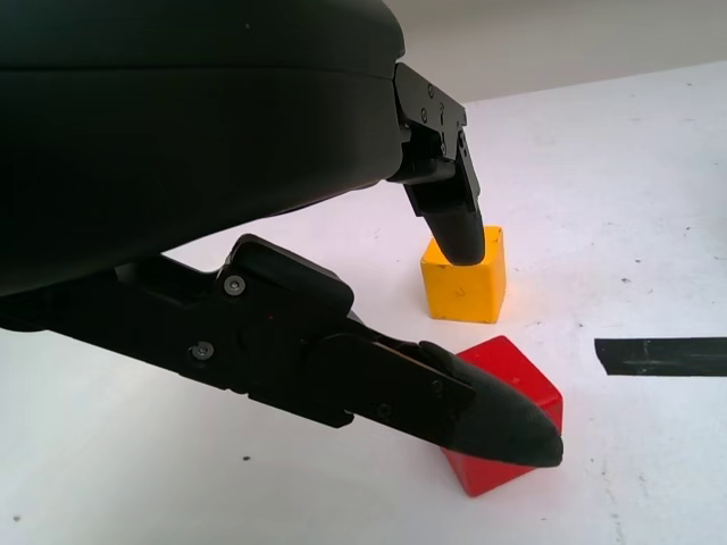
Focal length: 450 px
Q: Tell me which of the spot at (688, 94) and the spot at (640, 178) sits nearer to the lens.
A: the spot at (640, 178)
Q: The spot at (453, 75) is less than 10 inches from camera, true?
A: no
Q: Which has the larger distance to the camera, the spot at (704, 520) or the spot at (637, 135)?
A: the spot at (637, 135)
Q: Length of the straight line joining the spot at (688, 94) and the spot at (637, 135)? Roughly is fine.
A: approx. 4 inches
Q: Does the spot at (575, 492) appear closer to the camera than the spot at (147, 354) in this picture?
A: no
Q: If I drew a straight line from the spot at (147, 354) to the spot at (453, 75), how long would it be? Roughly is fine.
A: approx. 24 inches
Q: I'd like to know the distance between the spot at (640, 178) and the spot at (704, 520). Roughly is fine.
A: approx. 11 inches
